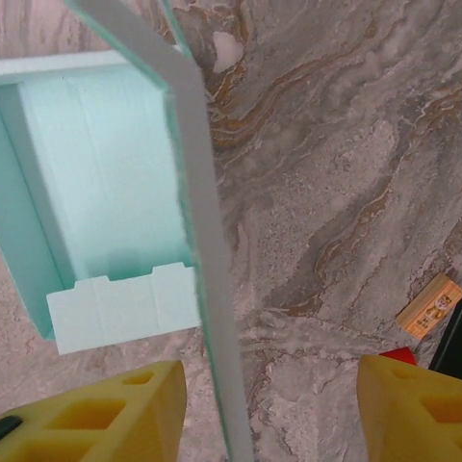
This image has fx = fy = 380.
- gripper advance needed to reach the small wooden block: 7.9 inches
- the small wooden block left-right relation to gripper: Right
